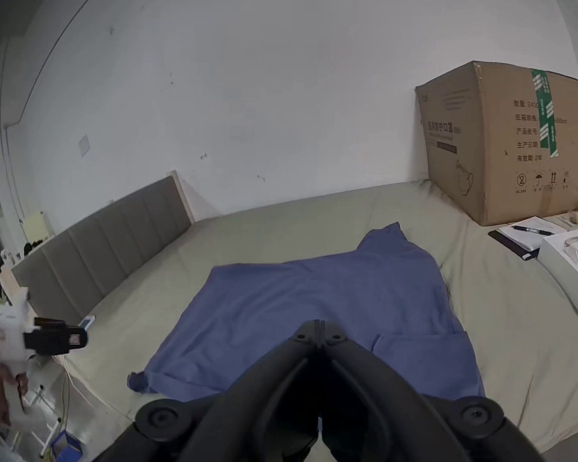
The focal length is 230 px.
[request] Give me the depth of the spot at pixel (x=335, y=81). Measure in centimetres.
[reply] 96.6
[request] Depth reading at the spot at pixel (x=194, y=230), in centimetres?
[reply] 130.6
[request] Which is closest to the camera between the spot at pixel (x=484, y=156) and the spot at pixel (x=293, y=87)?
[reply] spot at pixel (x=484, y=156)
